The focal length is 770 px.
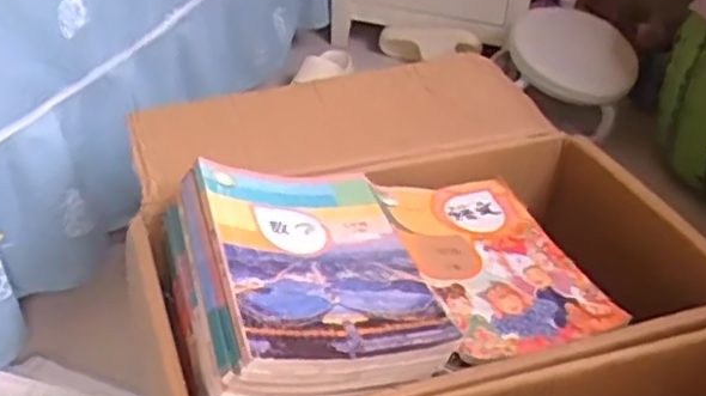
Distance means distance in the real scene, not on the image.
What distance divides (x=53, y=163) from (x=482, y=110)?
535 mm

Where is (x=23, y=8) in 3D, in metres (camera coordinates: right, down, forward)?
(-0.373, -0.214, 0.877)

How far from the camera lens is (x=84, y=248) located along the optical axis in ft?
3.381

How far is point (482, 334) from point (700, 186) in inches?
32.13

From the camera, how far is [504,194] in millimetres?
897

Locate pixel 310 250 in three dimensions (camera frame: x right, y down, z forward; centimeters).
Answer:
(-4.0, 5.0, 73.3)

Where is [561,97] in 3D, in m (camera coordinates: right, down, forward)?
(0.377, -0.182, 1.399)

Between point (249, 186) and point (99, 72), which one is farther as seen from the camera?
point (99, 72)

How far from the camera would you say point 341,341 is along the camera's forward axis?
0.630 metres

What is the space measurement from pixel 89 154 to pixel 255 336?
0.545m

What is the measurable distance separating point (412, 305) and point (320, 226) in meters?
0.131

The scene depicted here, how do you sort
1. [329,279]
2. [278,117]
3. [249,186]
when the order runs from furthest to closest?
[278,117]
[249,186]
[329,279]

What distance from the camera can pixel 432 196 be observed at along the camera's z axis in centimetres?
88.2

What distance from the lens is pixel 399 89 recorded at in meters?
0.936

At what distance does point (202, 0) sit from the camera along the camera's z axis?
1.251m

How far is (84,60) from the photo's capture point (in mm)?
989

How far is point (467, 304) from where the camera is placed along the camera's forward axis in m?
0.744

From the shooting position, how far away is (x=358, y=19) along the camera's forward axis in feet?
6.057

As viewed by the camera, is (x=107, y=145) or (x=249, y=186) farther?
(x=107, y=145)

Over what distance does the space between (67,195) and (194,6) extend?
40.7cm

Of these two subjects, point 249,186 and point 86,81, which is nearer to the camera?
point 249,186

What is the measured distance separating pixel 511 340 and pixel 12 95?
0.612 meters

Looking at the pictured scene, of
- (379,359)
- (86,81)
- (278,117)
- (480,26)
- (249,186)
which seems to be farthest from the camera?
(480,26)
